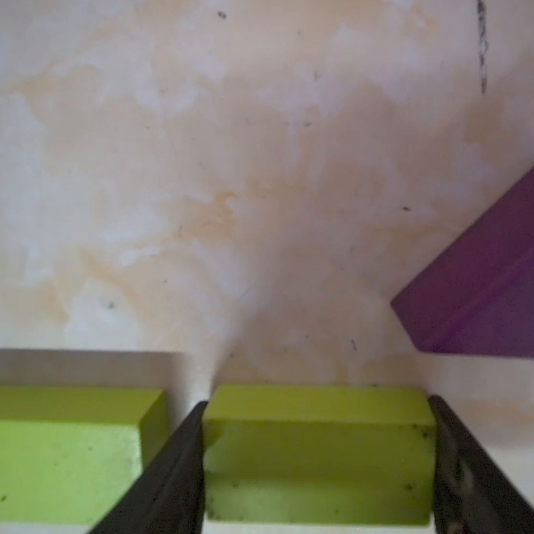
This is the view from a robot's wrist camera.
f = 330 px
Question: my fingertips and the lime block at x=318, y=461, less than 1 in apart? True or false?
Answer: true

